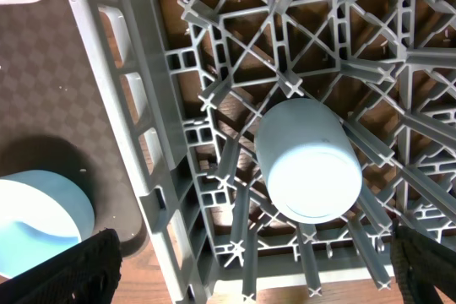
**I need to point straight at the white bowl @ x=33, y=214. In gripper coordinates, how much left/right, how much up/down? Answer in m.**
left 0.243, then down 0.120

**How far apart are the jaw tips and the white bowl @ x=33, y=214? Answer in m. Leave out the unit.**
0.321

